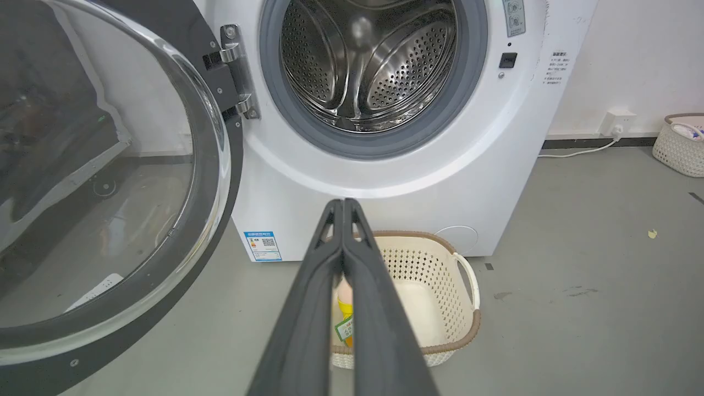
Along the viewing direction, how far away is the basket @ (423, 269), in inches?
24.0
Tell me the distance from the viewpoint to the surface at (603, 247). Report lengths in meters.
0.689
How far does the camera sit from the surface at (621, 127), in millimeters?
952
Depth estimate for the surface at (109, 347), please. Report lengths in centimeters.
29.7
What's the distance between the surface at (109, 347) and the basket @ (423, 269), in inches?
21.5
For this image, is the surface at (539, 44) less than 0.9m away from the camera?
Yep.
